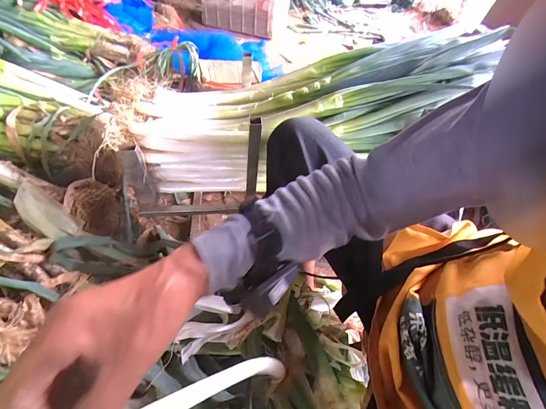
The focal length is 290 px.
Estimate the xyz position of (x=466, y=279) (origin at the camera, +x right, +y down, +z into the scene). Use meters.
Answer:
(0.239, 0.093, 0.352)

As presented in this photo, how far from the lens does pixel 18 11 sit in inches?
41.31

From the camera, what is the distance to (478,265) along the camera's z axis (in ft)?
1.189

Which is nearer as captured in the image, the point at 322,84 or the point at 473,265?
the point at 473,265

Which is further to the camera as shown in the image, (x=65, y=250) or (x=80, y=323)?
(x=65, y=250)

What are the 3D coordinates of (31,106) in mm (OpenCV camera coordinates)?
(-661, -270, 784)

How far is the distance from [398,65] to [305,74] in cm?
23.3

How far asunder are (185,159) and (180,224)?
31.0cm

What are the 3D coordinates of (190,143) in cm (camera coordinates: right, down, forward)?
(-18.3, -13.5, 63.0)

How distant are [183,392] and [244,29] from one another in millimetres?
2564

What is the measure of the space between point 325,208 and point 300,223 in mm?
34

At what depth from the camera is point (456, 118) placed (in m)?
0.256

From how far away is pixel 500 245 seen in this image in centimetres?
36.4

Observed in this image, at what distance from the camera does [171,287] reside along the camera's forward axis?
215 millimetres

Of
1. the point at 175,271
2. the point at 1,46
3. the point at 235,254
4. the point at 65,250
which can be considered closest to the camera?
the point at 175,271

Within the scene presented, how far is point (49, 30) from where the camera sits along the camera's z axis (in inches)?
42.65

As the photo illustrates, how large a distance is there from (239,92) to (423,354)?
2.276 feet

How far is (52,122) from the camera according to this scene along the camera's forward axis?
78.2 cm

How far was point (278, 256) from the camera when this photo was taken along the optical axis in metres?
0.302

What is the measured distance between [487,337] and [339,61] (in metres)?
0.688

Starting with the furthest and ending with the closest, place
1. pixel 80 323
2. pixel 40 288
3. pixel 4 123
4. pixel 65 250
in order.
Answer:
1. pixel 4 123
2. pixel 65 250
3. pixel 40 288
4. pixel 80 323

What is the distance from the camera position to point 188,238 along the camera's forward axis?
0.879 meters

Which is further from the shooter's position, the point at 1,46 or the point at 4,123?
the point at 1,46
